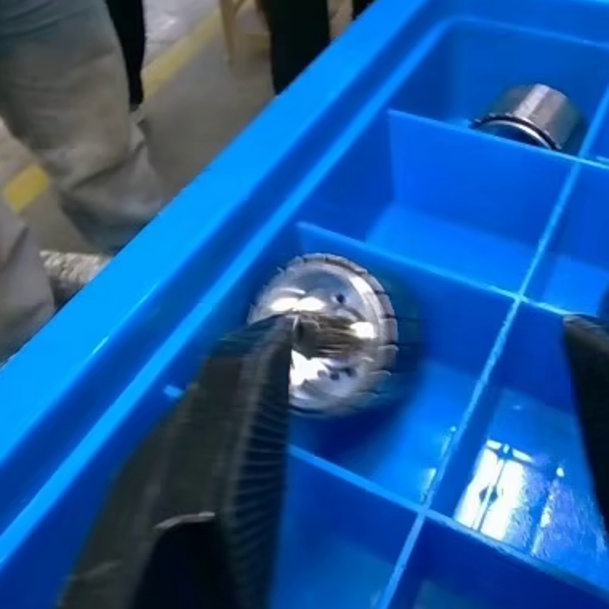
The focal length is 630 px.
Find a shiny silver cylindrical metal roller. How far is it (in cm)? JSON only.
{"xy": [534, 116], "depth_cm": 17.1}
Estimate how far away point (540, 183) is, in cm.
15.9
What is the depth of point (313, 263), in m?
0.137
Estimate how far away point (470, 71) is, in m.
0.196
